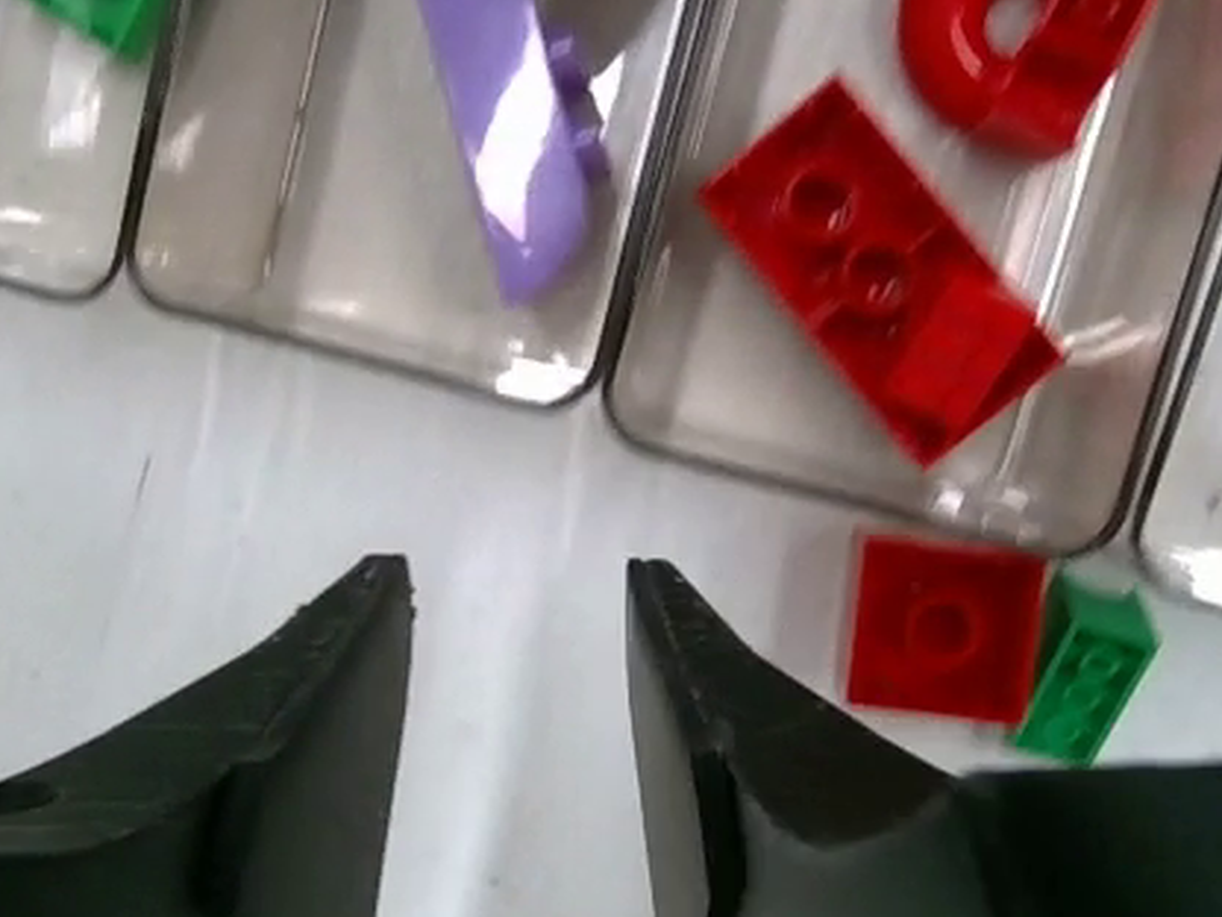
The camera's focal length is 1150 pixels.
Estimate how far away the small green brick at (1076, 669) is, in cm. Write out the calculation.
Actual span ≈ 1.8 cm
Endpoints: (1041, 659), (1134, 687)
Apparent span = √((1134 − 1041)² + (687 − 659)²) = 97 px
Depth = focal length × actual span ÷ apparent span = 1150 × 1.8 ÷ 97 = 21.3 cm
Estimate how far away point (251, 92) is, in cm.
23.6
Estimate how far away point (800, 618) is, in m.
0.231
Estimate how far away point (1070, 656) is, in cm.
21.1
